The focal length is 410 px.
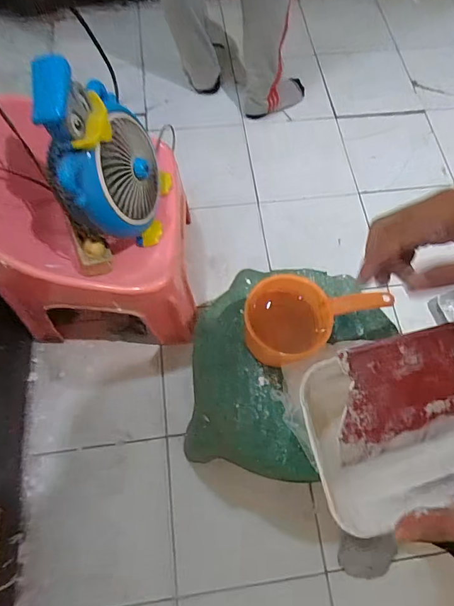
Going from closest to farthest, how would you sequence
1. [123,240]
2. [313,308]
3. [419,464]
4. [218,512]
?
[419,464], [313,308], [123,240], [218,512]

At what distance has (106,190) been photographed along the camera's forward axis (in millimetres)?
636

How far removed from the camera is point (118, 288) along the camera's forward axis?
736mm

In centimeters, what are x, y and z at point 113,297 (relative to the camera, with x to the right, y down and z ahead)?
(-20.9, -1.0, 75.6)

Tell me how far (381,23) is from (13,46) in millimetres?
1243

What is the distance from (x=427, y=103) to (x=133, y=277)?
1.157 metres

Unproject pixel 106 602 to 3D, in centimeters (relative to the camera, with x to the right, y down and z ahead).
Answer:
(-22.8, 56.8, 79.9)

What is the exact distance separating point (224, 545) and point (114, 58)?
52.08 inches

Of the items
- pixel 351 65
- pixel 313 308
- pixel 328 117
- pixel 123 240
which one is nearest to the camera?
pixel 313 308

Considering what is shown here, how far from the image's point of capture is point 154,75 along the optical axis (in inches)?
49.10

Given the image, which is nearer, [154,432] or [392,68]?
[154,432]

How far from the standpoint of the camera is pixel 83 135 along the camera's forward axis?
59.0 centimetres

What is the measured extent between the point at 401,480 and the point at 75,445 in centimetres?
75.8

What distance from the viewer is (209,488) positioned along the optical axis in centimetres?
88.5

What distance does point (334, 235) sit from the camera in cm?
109.4

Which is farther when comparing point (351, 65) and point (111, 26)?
point (351, 65)

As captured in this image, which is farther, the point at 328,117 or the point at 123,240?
the point at 328,117

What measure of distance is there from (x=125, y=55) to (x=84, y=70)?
30.4 centimetres

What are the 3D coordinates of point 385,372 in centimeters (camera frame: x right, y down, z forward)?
(11.7, 5.1, 30.2)

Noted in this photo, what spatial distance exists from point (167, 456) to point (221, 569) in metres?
0.240

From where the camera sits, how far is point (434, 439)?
327 millimetres

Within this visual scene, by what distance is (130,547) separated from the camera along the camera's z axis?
837mm

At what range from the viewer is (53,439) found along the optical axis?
0.891 metres
